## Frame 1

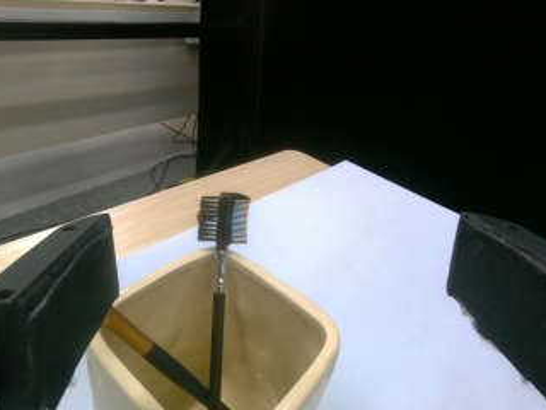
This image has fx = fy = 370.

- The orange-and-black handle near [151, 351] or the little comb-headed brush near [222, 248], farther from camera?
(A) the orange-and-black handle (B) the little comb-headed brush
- B
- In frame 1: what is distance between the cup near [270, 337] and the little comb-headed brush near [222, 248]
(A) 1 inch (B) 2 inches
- B
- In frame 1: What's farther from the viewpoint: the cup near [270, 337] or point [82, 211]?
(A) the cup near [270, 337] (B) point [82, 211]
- B
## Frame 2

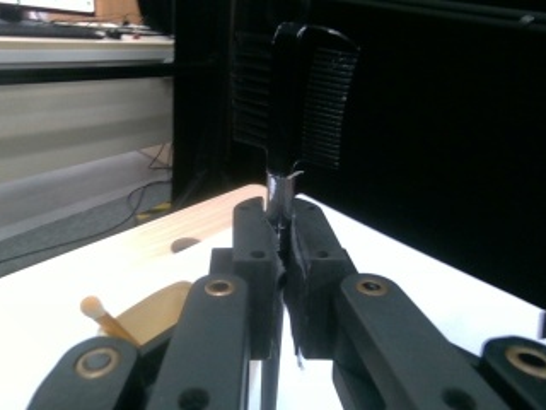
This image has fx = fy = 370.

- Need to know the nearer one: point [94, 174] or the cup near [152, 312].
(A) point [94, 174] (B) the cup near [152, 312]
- B
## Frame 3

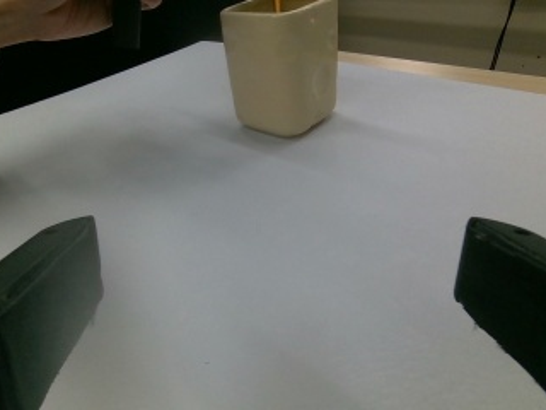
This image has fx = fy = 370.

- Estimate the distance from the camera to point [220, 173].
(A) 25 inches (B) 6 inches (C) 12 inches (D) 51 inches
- C
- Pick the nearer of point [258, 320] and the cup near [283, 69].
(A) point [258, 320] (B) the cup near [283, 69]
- A
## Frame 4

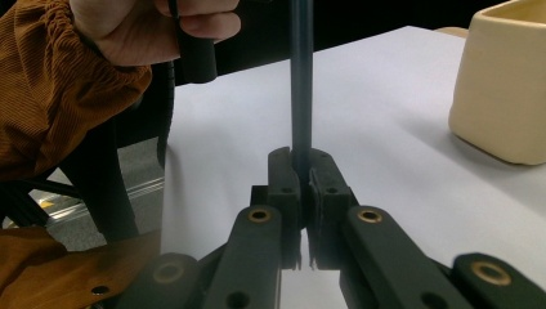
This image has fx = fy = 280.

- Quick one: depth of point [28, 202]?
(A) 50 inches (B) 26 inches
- A
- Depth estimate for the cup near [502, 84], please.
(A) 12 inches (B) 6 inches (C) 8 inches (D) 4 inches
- C
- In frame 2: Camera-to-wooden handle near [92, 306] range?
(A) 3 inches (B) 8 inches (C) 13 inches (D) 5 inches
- B
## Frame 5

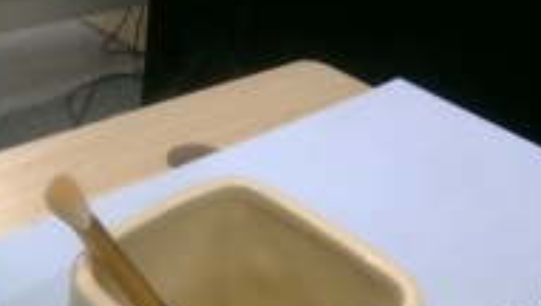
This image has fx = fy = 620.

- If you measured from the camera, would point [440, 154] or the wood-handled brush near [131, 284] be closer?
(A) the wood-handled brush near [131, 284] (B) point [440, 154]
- A
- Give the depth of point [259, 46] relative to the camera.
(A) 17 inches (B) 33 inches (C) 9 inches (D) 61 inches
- D
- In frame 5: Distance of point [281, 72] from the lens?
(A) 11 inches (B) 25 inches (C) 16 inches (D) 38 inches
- B
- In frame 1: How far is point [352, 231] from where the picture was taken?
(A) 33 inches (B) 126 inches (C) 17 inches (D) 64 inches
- C
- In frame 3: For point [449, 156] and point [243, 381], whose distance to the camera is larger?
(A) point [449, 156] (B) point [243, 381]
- A
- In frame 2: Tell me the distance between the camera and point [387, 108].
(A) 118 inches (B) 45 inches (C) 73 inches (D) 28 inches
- B
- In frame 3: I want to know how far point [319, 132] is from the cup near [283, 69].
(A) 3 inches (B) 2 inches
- A
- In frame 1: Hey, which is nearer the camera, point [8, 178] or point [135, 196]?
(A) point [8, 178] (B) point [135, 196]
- A
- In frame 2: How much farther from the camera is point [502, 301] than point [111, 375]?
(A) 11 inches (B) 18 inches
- B
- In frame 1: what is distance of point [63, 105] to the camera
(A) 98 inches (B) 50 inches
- B
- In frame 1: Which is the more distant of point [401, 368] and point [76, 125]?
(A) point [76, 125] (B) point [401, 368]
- A
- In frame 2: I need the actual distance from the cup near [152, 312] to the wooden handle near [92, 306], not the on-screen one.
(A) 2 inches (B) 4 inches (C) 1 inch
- A
